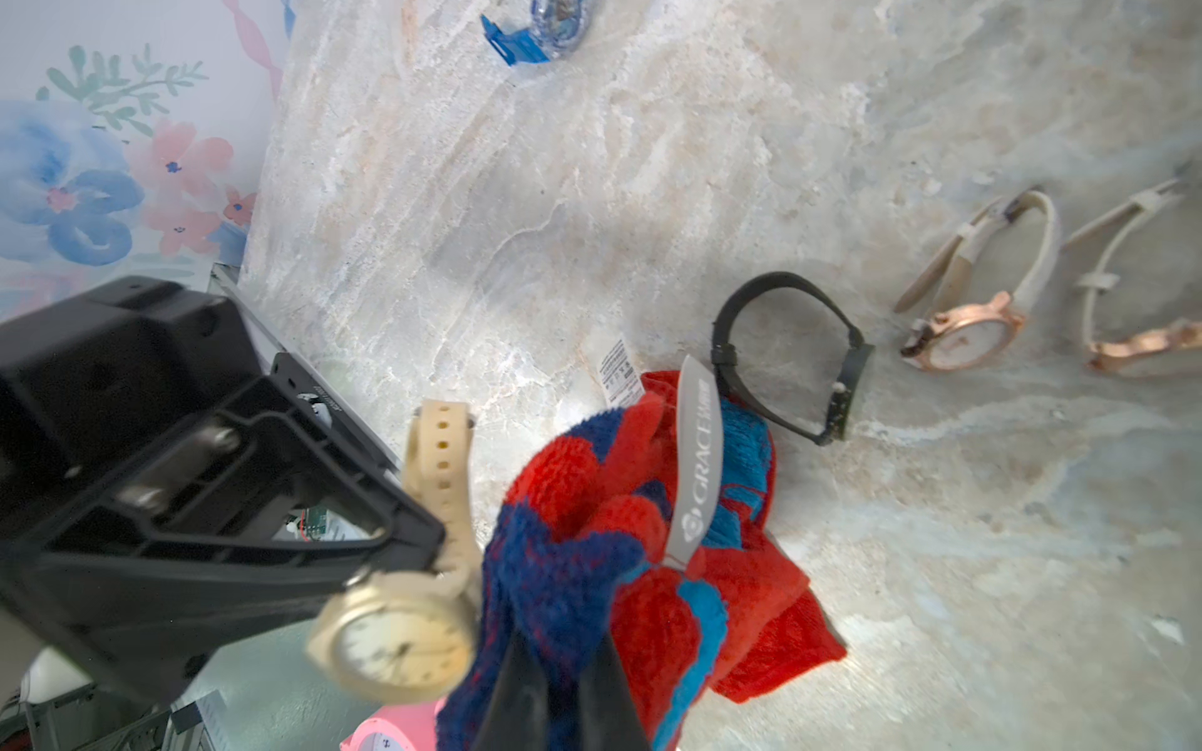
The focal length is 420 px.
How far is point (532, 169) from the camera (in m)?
0.291
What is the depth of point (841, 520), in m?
0.200
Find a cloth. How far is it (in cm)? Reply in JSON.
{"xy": [578, 533], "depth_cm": 8.3}
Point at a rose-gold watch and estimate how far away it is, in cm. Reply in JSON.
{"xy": [961, 335], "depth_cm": 16.4}
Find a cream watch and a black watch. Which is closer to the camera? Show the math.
Cream watch: at (394, 632), depth ≈ 8.9 cm
Black watch: at (724, 358), depth ≈ 21.9 cm
Comparison: 8.9 < 21.9
Closer to the camera: cream watch
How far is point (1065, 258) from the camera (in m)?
0.162
